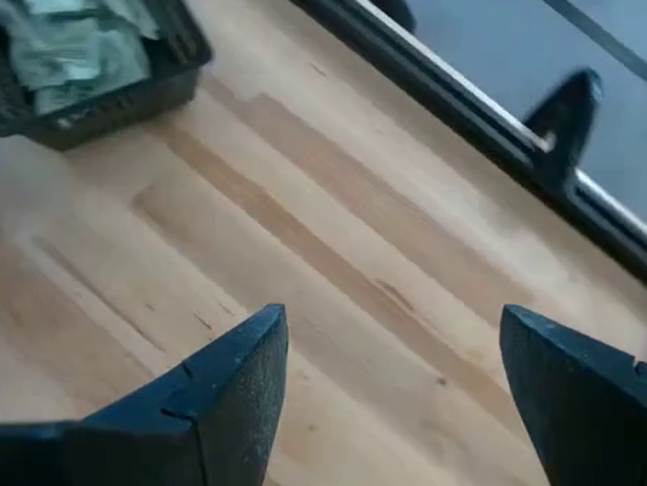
The z-distance from the camera to the surface at 358,145 is 0.310 m.
Comparing the surface at 498,138 with the surface at 526,359, the nearer to the camera is the surface at 526,359.
The camera sees the surface at 643,15 at a depth of 1.636 m.
The estimated depth of the surface at 148,15 from the camera is 0.299 m.
From the camera's viewpoint, the farther of the surface at 491,82 and the surface at 307,164 is the surface at 491,82.
